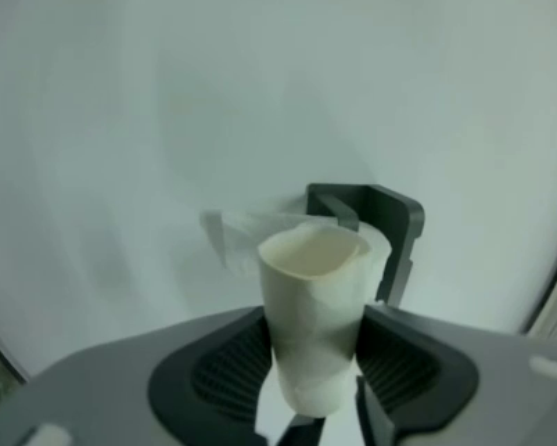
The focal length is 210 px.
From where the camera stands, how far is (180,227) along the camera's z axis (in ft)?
0.829

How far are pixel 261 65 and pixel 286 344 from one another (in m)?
0.251

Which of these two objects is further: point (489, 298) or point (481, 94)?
point (489, 298)

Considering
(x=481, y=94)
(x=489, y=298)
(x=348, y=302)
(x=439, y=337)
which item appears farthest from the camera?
(x=489, y=298)

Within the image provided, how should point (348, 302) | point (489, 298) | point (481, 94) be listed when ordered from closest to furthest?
point (348, 302) < point (481, 94) < point (489, 298)

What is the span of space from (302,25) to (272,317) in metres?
0.280

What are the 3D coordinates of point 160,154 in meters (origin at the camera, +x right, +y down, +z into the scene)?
(-0.140, -0.077, 0.224)

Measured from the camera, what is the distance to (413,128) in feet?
0.706

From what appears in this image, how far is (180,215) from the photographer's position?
0.248m

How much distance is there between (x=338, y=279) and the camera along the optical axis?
67mm

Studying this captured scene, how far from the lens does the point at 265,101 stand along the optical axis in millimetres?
209

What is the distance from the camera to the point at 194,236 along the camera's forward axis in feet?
0.842

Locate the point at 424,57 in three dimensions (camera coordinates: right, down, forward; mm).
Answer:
(184, -214, 181)

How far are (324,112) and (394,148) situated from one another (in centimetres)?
9.9

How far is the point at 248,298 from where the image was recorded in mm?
288

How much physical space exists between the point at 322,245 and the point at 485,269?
1.375ft

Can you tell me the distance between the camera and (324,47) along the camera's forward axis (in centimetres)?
18.7

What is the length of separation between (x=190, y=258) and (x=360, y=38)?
1.137 feet

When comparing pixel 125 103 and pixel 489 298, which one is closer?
pixel 125 103

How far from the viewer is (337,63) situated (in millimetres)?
193

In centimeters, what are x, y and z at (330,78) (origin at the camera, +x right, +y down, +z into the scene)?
(5.5, -16.4, 19.9)

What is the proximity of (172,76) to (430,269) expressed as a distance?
437 mm
